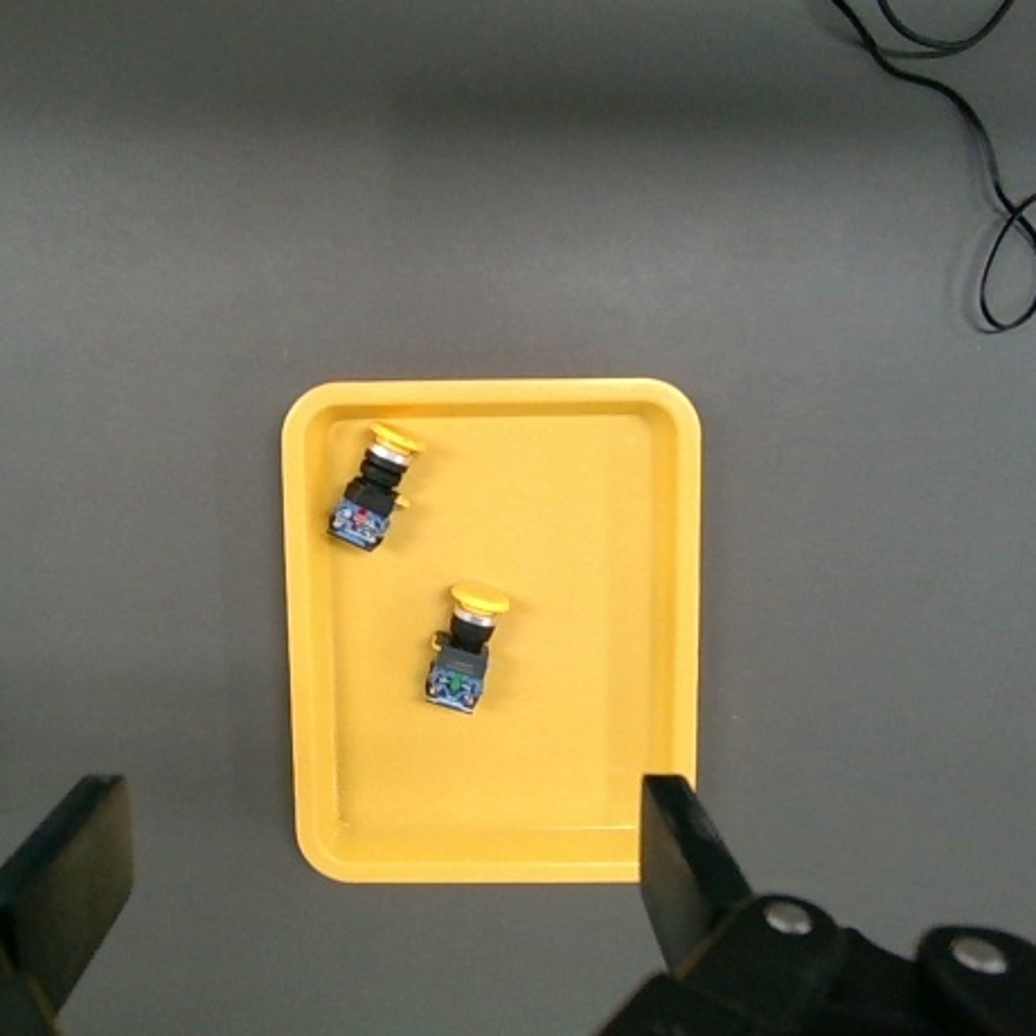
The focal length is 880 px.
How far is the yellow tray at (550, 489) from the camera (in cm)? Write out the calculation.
Actual size ≈ 33.0 cm
Opposite edges: (490, 381), (490, 879)
Apparent size = 879 - 381 = 498 px
Distance = focal length × actual size / apparent size = 880 × 33.0 / 498 = 58.3 cm
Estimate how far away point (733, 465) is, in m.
0.573
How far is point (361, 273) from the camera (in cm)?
56.9
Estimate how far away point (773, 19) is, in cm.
54.3
